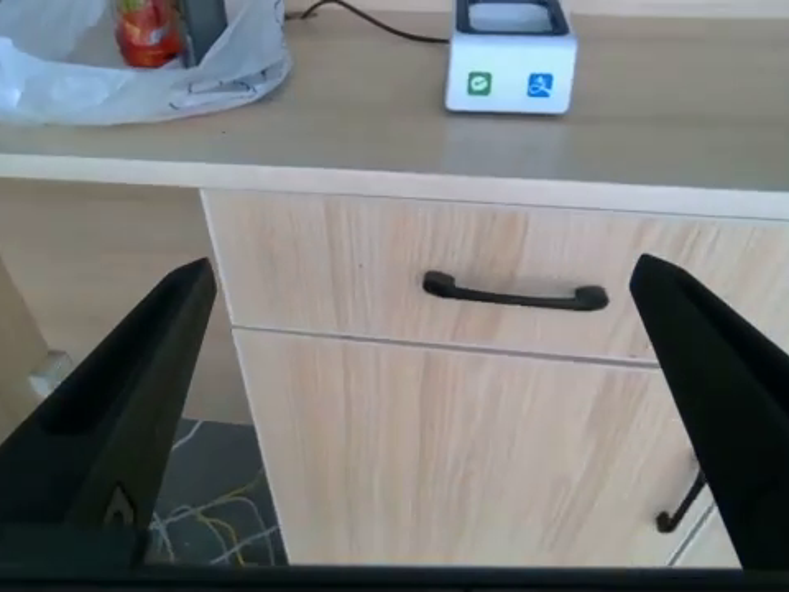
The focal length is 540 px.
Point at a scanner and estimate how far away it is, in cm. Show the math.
Location: (510, 66)
Edge pixels: (449, 57), (576, 57)
Size in pixels = 576 − 449 = 127 px
True size ≈ 9.1 cm
Distance = focal length × true size ÷ size in pixels = 540 × 9.1 ÷ 127 = 38.7 cm
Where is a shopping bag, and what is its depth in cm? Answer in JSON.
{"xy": [59, 74], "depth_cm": 33.4}
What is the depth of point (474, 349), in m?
0.420
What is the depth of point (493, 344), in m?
0.415
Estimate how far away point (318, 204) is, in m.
0.358
